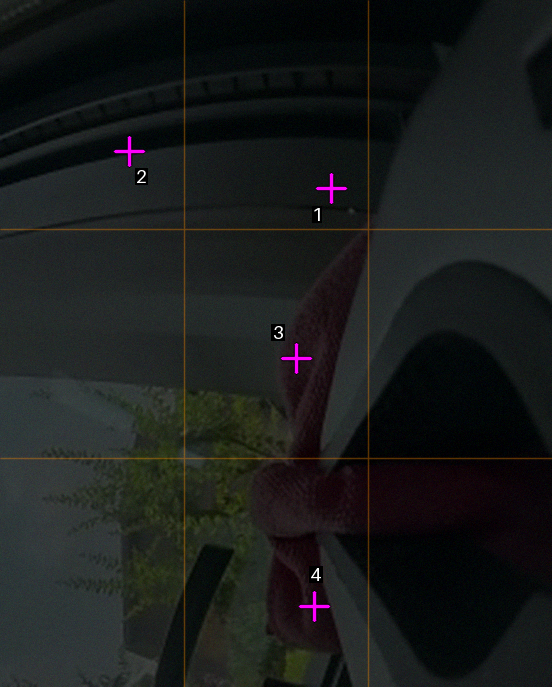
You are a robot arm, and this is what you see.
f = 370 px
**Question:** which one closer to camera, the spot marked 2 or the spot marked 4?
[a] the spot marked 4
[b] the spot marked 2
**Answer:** a

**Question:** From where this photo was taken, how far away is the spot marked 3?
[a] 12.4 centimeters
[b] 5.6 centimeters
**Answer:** a

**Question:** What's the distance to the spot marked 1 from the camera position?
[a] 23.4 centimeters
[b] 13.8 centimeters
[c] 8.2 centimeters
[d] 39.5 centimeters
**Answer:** a

